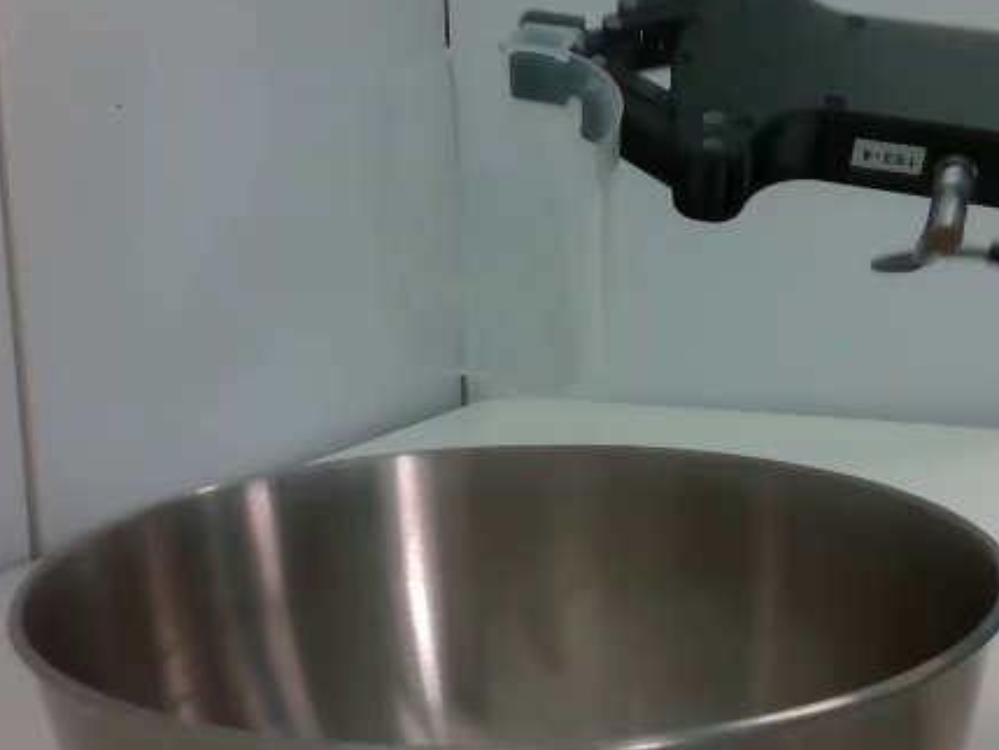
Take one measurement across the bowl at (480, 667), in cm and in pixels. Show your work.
Physical size ≈ 17.9 cm
Edges: (29, 667), (979, 667)
Size in the image = 979 - 29 = 950 px
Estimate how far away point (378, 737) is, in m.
0.41
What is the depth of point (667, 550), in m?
0.42
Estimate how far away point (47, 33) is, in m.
0.65
